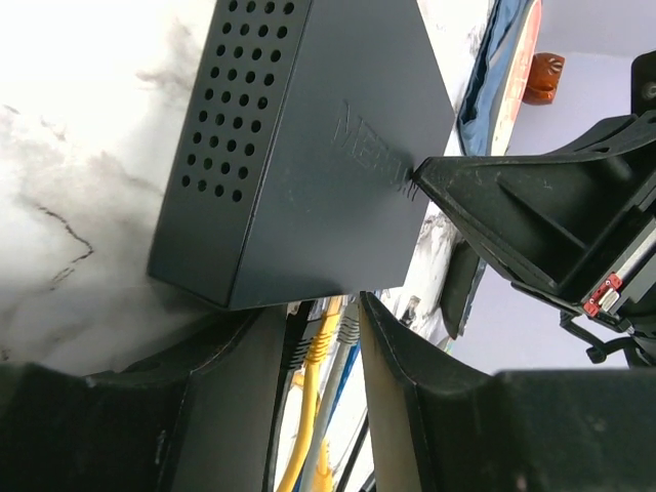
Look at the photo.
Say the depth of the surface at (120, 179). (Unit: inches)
Approximately 3.2 inches.

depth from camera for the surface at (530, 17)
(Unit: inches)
Approximately 18.0 inches.

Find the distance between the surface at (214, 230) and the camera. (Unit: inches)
Approximately 3.4 inches.

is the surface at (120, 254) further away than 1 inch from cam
Yes.

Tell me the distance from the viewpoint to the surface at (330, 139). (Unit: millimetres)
Approximately 102 millimetres.

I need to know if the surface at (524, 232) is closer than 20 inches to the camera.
Yes.

